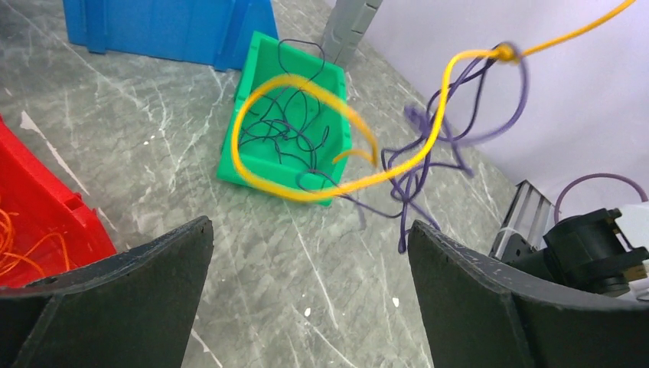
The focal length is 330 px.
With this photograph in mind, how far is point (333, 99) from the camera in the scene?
0.395 metres

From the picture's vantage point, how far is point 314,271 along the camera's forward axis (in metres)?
0.331

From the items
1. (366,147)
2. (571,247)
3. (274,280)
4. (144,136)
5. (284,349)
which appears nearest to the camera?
(284,349)

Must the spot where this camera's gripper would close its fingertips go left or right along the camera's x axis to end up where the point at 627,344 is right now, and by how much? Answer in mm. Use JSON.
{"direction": "right", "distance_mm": 49}

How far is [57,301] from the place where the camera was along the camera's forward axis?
6.2 cm

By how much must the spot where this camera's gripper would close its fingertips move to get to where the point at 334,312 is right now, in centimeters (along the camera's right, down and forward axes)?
(1.7, 10.3, 16.7)

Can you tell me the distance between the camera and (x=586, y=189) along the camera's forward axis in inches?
24.04

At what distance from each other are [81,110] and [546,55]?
68.0cm

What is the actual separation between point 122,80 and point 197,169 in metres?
0.133

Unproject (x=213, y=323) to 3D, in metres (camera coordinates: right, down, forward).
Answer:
(-0.088, 0.109, 0.262)

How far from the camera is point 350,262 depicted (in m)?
0.358

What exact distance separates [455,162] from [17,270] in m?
0.578

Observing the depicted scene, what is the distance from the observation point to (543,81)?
580 millimetres

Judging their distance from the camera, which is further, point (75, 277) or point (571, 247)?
point (571, 247)

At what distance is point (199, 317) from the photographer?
0.854ft

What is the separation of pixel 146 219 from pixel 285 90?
0.239 metres

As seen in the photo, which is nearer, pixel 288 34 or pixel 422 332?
pixel 422 332

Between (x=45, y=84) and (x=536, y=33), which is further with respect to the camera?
(x=536, y=33)

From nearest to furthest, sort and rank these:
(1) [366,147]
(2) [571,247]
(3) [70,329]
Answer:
1. (3) [70,329]
2. (2) [571,247]
3. (1) [366,147]

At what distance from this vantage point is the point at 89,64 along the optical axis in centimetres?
34.6

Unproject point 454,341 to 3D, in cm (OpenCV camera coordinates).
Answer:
(3.8, 4.5, 9.6)

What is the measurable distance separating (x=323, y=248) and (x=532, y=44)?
1.719 ft

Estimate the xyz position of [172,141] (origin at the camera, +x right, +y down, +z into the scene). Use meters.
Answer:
(-0.157, -0.046, 0.341)

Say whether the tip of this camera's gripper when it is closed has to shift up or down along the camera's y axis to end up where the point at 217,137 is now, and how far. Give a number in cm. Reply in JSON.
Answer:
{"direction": "up", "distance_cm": 7.2}

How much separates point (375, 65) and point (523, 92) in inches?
10.81

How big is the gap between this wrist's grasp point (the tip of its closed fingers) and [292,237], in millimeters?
198

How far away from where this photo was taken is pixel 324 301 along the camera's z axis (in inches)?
12.50
